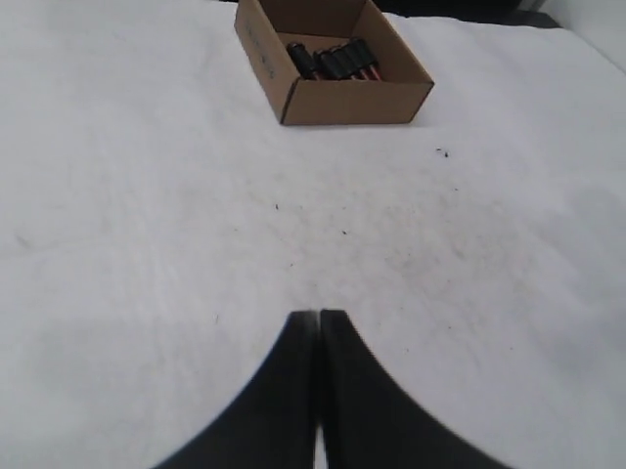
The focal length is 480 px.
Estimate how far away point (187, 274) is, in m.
0.307
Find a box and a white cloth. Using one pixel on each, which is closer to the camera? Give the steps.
Box: at (268, 24), depth ≈ 43.0 cm
White cloth: at (172, 220), depth ≈ 32.9 cm
Compare the depths: 32.9 < 43.0
Answer: white cloth
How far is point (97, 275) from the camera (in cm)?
28.9
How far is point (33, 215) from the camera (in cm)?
30.1
